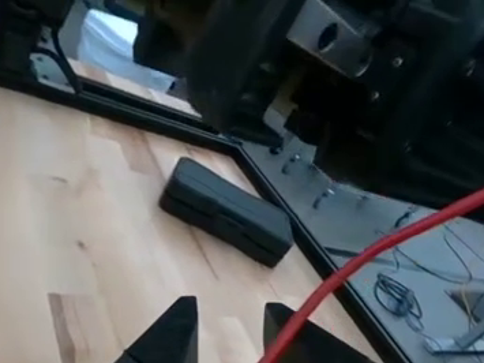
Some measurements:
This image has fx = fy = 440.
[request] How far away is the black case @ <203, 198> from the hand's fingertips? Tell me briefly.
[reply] 38.4cm in a straight line.
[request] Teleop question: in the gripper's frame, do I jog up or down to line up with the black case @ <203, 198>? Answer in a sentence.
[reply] It's down in the gripper's frame.
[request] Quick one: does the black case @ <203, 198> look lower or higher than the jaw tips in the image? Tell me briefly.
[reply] In the image, the black case @ <203, 198> appears higher than the jaw tips.
